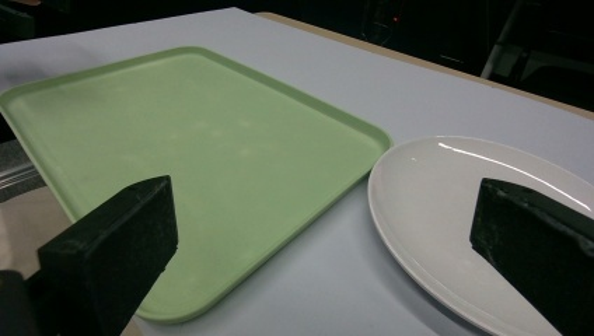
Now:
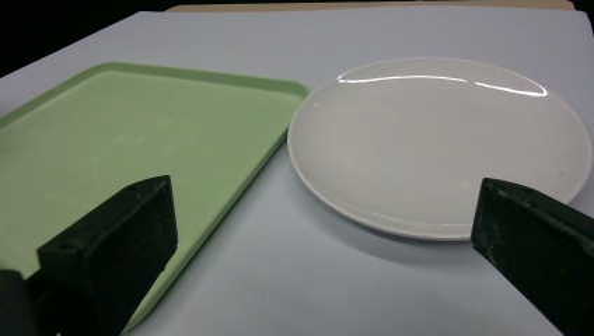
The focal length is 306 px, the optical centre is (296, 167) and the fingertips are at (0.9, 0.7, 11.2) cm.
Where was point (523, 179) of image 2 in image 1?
out of view
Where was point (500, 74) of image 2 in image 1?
[582, 188]
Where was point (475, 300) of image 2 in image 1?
out of view
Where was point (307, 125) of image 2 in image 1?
[389, 175]
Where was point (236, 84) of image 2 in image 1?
[320, 110]
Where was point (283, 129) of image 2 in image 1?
[365, 171]
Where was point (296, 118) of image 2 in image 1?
[380, 163]
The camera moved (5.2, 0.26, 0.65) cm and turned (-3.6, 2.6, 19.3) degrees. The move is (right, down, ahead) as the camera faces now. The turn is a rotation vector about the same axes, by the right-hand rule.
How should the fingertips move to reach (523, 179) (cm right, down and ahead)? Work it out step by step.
In image 1: out of view, so can't triangulate
Estimated depth ≈ 19.7 cm
Right of the camera ≈ 14.8 cm
Down from the camera ≈ 0.7 cm
Offset = (right, down, depth) - fingertips = (14.8, 0.7, 19.7) - (0.9, 0.7, 11.2) = (13.9, 0.0, 8.5) cm
Between the fingers? no
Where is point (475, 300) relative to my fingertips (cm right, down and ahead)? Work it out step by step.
In image 1: out of view, so can't triangulate
Estimated depth ≈ 15.2 cm
Right of the camera = (x - centre x) × depth / focal length = (475 - 296) × 15.2 / 306 = 8.9 cm
Down from the camera = (y - centre y) × depth / focal length = (300 - 167) × 15.2 / 306 = 6.6 cm
Offset = (right, down, depth) - fingertips = (8.9, 6.6, 15.2) - (0.9, 0.7, 11.2) = (8.0, 5.9, 4.0) cm
Between the fingers? no
